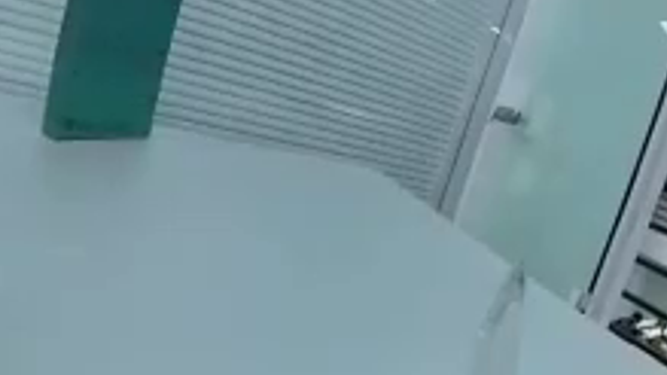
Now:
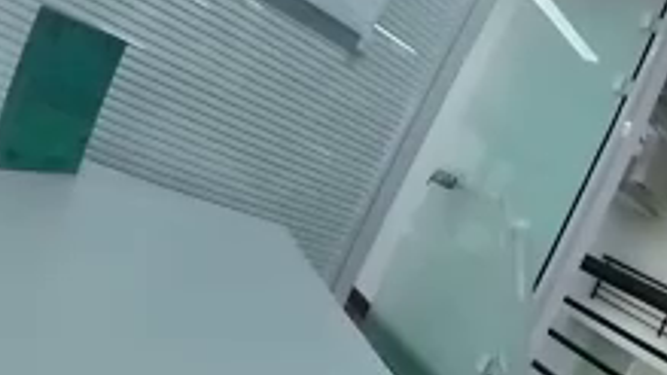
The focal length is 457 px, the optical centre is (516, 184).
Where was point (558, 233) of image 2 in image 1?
[640, 152]
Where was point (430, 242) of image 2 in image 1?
[495, 184]
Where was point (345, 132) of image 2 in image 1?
[428, 62]
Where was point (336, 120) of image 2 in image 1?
[417, 50]
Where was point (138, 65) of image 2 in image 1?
[197, 12]
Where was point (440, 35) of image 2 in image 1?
out of view
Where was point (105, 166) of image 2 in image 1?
[174, 130]
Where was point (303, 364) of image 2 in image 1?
[480, 305]
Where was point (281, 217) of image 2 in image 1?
[372, 163]
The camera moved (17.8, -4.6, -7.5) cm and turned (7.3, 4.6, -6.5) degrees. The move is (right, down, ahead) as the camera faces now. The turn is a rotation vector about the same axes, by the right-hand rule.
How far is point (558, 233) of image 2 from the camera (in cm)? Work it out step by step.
Same point in image 1: (640, 152)
Lens distortion: small
Corrected for the turn = (640, 152) rotated by (-7.3, -4.6, 6.5) degrees = (601, 222)
Parallax in x = 601 - 558 = 43 px
Pixels from centre = 601 - 516 = 85 px
Depth = (focal length * move right - pixels from centre * move ahead) / parallax = (457 * 17.8 - 85 * (-7.5)) / 43 = (8134.6 - (-637.5)) / 43 = 8772.1 / 43 = 204.0 cm
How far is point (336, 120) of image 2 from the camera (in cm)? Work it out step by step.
Same point in image 1: (417, 50)
Lens distortion: too large to triangulate
Depth by eye ≈ 113.7 cm
